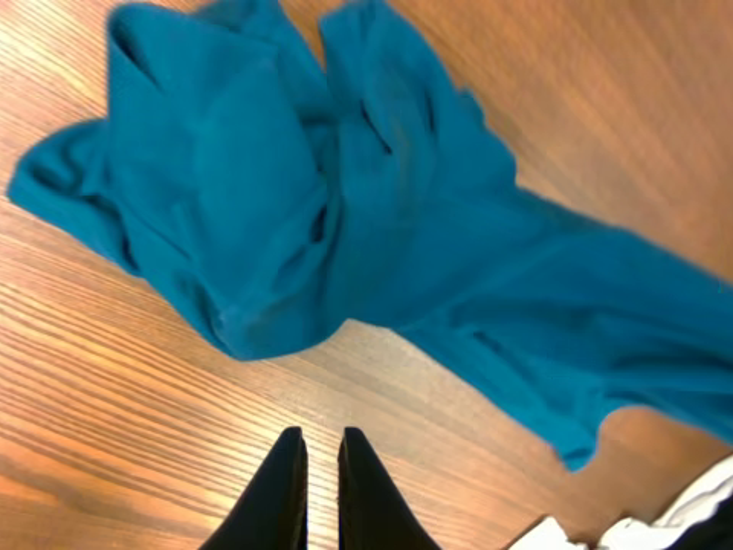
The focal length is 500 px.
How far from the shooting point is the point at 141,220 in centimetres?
28.9

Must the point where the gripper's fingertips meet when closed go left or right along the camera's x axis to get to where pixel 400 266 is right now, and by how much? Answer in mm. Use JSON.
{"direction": "right", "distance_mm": 33}

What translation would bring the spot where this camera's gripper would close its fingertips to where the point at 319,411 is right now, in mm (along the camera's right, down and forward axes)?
(-31, 81, 322)

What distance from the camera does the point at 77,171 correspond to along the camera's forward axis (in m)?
0.280

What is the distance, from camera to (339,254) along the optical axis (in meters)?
0.335

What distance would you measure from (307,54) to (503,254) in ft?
0.642

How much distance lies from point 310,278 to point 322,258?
0.052ft

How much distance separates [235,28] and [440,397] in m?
0.347

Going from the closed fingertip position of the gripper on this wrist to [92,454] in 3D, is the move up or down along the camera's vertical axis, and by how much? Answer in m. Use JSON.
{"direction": "down", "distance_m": 0.099}

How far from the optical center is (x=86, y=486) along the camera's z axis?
357 mm

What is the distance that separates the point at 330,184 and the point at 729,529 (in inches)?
31.46

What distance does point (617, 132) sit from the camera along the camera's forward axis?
43.5 cm

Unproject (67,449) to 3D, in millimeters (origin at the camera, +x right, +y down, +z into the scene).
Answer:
(-217, 127, 341)

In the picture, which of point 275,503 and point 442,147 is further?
point 442,147

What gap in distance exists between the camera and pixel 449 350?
16.78 inches

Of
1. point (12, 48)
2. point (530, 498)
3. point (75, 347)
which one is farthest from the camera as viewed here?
point (530, 498)

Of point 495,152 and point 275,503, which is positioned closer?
point 275,503

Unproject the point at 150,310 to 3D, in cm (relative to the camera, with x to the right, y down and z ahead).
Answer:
(-14.9, 2.5, 33.0)

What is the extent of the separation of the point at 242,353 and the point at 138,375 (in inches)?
2.97

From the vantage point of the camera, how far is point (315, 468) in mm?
438

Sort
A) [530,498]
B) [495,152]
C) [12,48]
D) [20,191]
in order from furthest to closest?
[530,498]
[495,152]
[20,191]
[12,48]

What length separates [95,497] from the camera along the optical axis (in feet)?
1.191

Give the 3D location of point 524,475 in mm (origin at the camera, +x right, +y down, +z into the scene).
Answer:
(172, 220, 555)

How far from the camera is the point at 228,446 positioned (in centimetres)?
39.3

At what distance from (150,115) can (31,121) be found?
6.8 cm

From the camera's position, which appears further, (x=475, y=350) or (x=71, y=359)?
(x=475, y=350)

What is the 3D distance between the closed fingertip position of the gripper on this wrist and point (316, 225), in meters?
0.239
